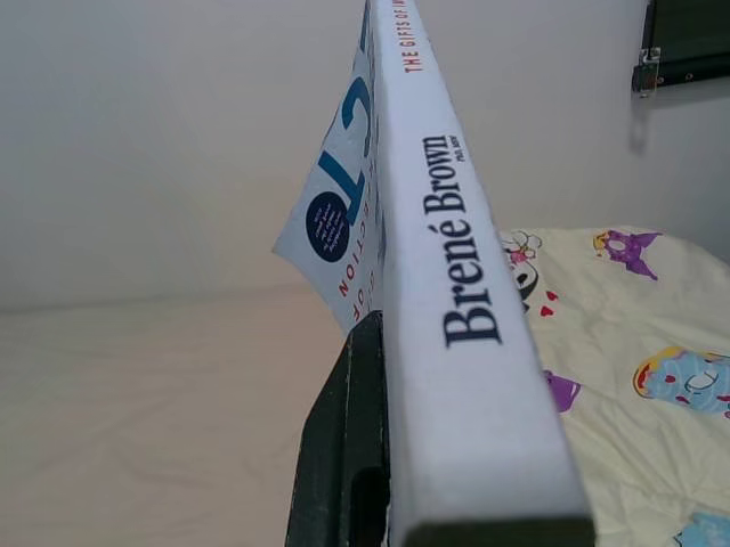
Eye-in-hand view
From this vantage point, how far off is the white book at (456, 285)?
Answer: Approximately 70 mm
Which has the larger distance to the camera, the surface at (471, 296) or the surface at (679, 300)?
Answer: The surface at (679, 300)
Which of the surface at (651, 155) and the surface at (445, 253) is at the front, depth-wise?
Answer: The surface at (445, 253)
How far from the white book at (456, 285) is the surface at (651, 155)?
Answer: Approximately 1014 mm
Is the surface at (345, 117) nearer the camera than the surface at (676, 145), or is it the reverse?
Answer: The surface at (345, 117)
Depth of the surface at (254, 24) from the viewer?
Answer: Approximately 814 mm
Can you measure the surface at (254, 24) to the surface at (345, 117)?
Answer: Approximately 756 mm
